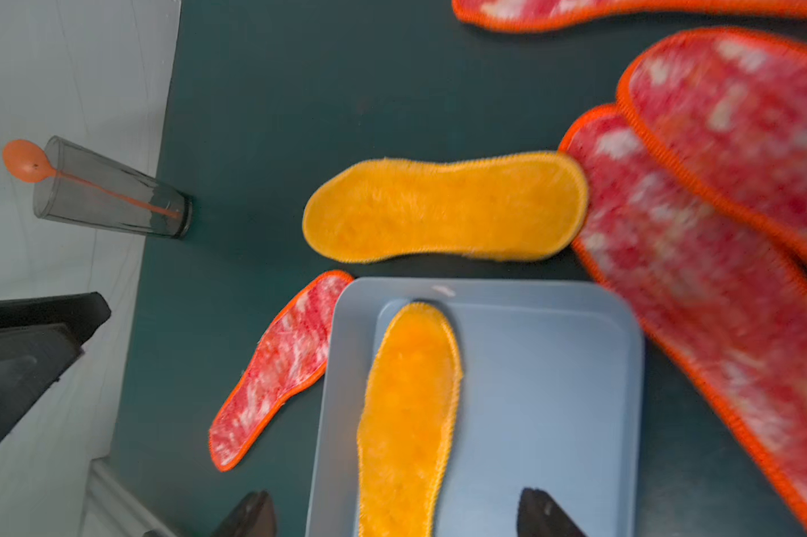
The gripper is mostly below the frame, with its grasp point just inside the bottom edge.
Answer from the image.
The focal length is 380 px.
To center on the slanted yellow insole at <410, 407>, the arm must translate right.
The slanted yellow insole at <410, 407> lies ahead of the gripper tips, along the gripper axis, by 14cm.
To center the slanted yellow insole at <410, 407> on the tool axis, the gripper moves 2cm to the right and 9cm down.
